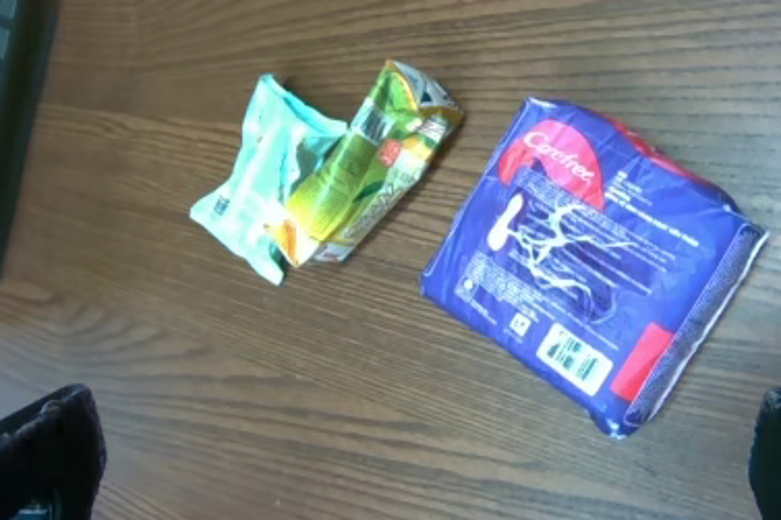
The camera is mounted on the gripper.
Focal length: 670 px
In which lateral direction, left or right, does the purple packet sit relative to the gripper?
To center on the purple packet, the arm must translate right.

In which lateral direction, left or right, does the printed barcode at (x=579, y=363) sit relative to the gripper?
To center on the printed barcode at (x=579, y=363), the arm must translate right.

I need the approach-axis distance from the fingertips to the purple packet. Report lengths in cm.
Measured along the approach axis, the fingertips are short of the purple packet by 20.0 centimetres.

How far ahead along the tool axis is the printed barcode at (x=579, y=363) from the TCP in cm?
In the pointing direction, the distance still to close between the jaws and the printed barcode at (x=579, y=363) is 17.8 centimetres.

